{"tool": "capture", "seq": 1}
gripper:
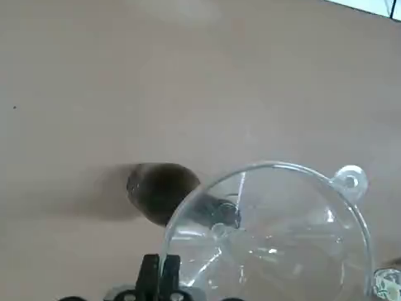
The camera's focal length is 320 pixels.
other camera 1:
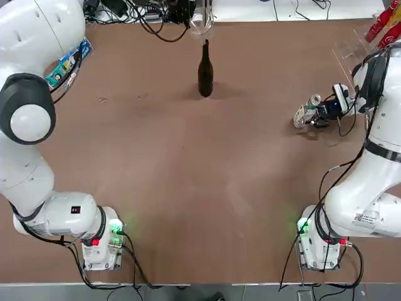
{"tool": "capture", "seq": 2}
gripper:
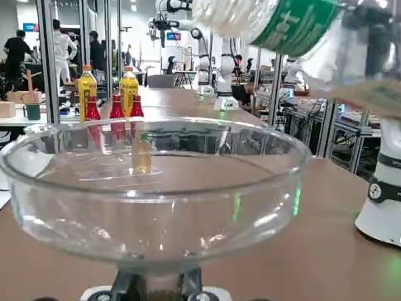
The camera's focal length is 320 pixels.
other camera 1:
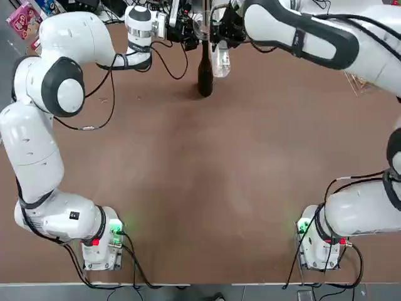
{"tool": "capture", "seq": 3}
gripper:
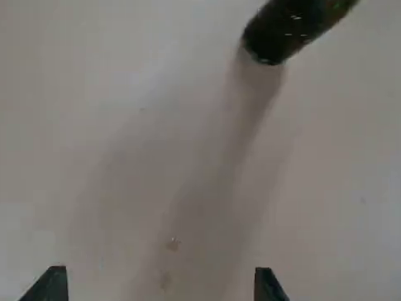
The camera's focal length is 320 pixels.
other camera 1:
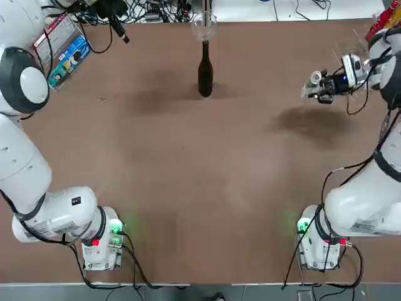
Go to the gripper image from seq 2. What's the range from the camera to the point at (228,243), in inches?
4.2
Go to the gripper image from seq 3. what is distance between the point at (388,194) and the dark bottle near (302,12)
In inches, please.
14.2
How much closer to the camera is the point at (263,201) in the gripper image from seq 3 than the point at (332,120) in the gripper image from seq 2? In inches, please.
38.0
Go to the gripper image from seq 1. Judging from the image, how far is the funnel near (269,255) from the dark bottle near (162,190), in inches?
8.9
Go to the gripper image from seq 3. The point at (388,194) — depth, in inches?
22.8
